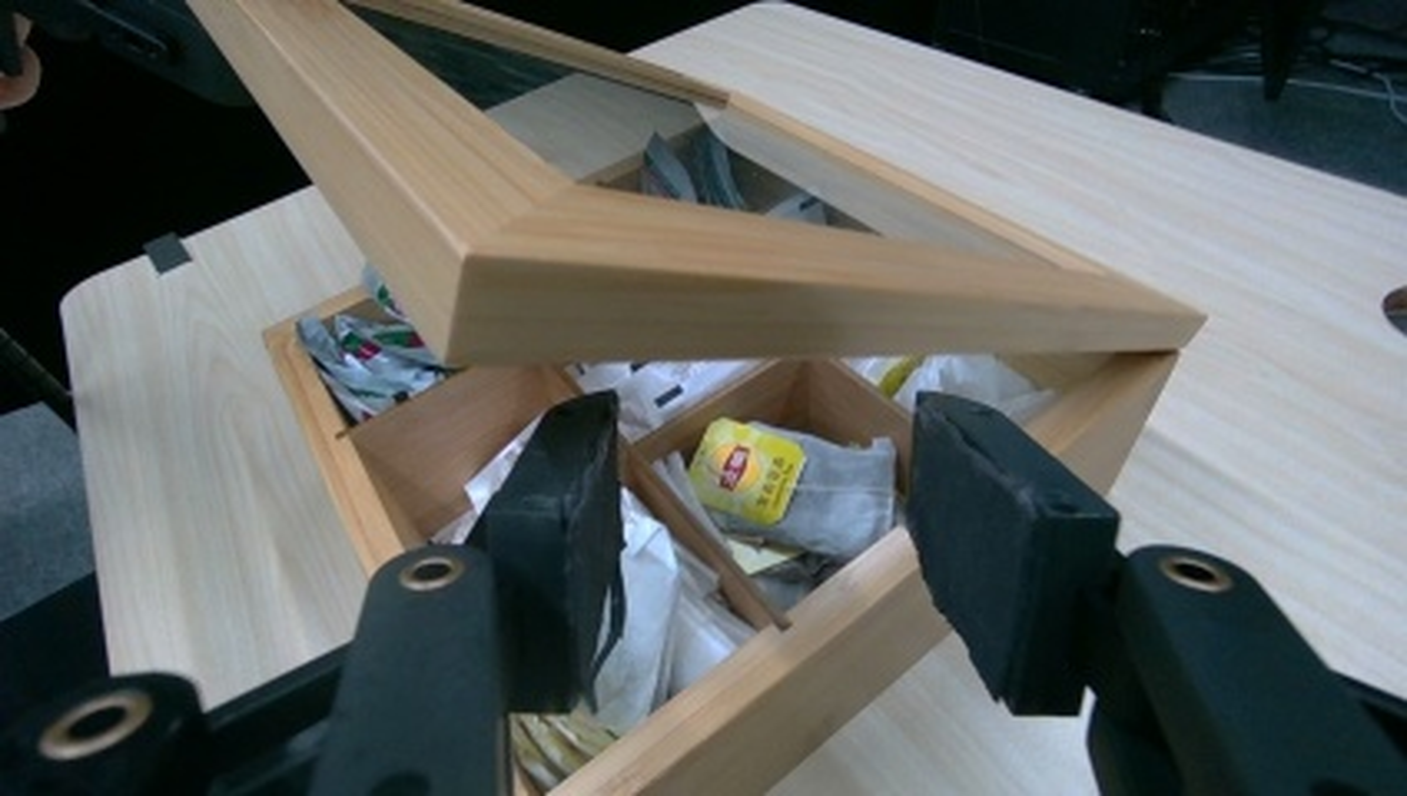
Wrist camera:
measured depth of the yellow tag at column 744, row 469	22.0 cm
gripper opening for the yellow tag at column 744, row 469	3.0 cm
